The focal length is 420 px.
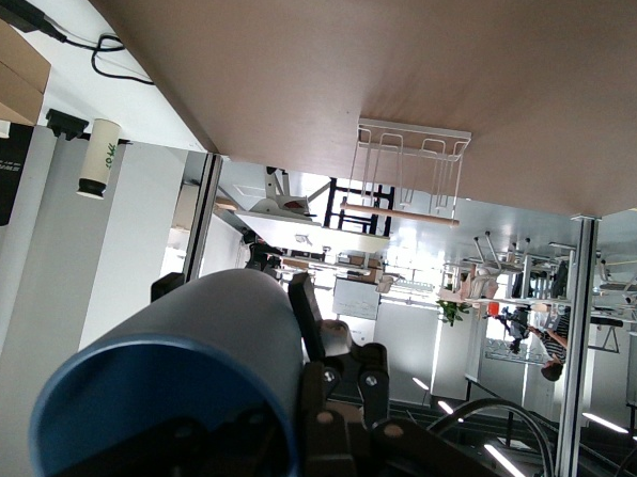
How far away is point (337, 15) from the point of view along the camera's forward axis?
543 mm

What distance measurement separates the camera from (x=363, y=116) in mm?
838

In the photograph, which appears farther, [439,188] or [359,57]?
[439,188]

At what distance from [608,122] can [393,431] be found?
78.6 centimetres

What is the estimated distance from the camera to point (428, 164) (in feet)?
3.296

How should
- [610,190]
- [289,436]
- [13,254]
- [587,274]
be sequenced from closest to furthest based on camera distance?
[289,436], [610,190], [587,274], [13,254]

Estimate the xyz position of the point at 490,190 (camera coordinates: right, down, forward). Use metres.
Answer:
(0.493, -0.138, 1.171)

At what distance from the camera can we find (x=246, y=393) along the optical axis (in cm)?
18.5

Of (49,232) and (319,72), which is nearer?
(319,72)

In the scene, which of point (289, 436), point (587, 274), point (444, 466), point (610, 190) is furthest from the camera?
point (587, 274)

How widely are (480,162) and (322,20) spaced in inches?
22.75

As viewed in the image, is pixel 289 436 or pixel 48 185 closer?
pixel 289 436

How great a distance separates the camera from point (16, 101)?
791 millimetres

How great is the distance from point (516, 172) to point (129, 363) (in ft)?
3.339

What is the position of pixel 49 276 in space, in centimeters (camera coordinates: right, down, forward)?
(-154.7, 22.1, 240.7)

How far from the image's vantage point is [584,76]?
574mm

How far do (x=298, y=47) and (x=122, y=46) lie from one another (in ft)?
1.090

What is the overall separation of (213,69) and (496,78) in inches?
19.05

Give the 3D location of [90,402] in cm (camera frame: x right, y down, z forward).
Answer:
(-7.9, 5.7, 14.5)

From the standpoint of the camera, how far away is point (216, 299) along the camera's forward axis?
0.141 m

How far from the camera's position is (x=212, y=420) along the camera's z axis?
7.05 inches

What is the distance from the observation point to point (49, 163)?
242.3 cm

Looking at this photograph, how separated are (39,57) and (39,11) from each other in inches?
7.18
